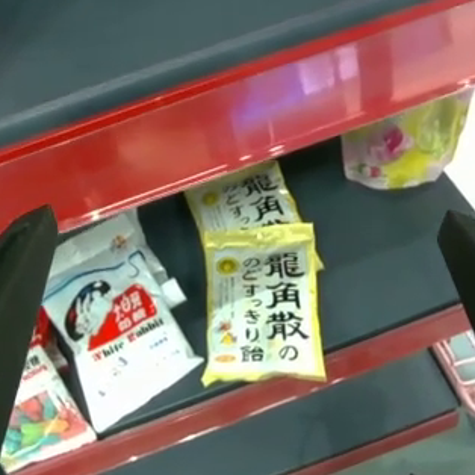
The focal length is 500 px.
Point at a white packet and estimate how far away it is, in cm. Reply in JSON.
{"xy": [105, 304], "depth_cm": 57.6}
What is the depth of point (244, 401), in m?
0.56
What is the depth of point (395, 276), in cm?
59.1
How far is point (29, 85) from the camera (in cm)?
20.2
